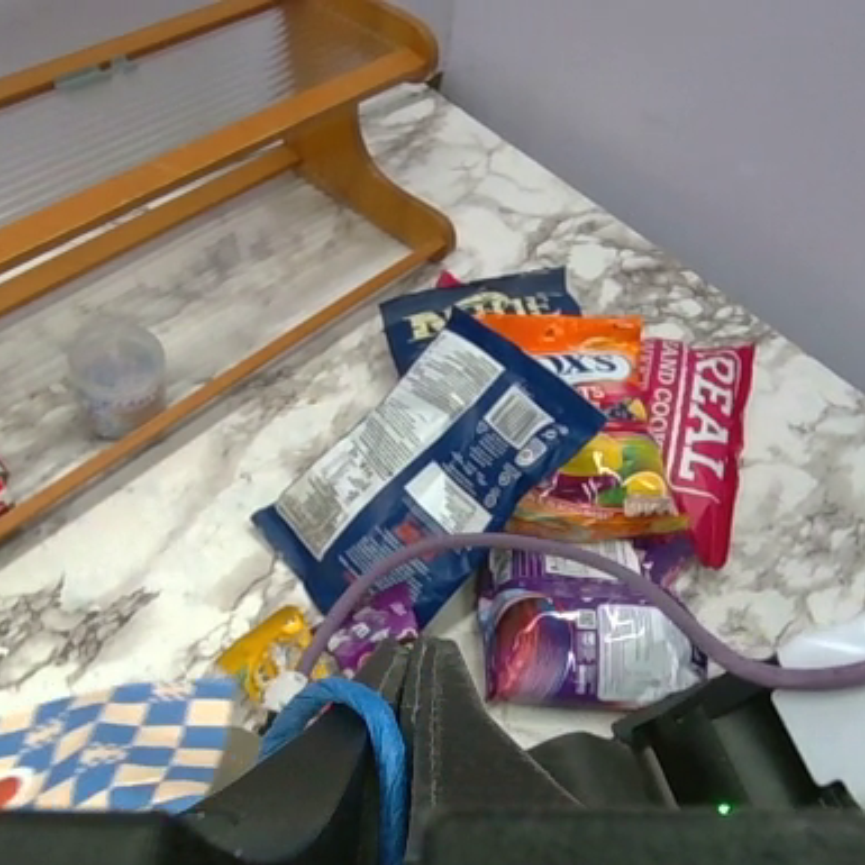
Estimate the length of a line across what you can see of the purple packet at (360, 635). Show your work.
Physical span: about 5.3 cm
Edges: (330, 653), (411, 605)
Span in pixels = sqrt((411 - 330)^2 + (653 - 605)^2) = 94 px
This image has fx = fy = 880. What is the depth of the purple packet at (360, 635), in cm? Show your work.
Depth = focal length * physical span / span in pixels = 880 * 5.3 / 94 = 49.6 cm
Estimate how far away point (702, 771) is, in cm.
30.3
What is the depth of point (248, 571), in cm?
54.9
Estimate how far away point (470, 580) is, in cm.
55.8
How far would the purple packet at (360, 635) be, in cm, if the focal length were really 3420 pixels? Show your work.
Depth = focal length * physical span / span in pixels = 3420 * 5.3 / 94 = 192.8 cm
